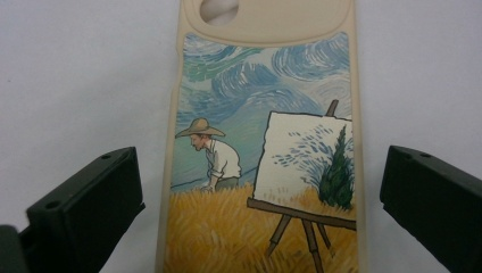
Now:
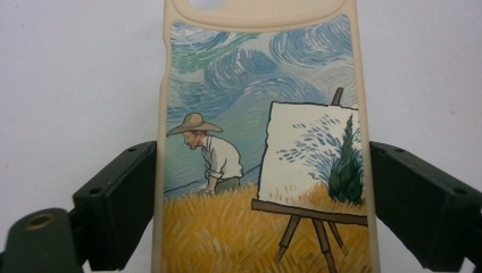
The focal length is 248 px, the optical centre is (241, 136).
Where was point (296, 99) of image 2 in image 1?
moved
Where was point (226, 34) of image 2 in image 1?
moved
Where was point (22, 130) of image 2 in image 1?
[23, 43]
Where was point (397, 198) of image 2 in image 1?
on the gripper
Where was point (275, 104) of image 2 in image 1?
moved
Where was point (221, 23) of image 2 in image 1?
moved
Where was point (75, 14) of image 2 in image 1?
out of view
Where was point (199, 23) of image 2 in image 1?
moved
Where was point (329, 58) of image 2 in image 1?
moved
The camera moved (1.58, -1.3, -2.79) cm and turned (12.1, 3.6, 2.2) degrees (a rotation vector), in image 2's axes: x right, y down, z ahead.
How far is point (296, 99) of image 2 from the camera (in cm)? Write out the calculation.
Same point in image 1: it moved, so can't triangulate
Depth by eye ≈ 8.3 cm
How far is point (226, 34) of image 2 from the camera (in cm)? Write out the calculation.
Same point in image 1: it moved, so can't triangulate
Depth by eye ≈ 8.9 cm
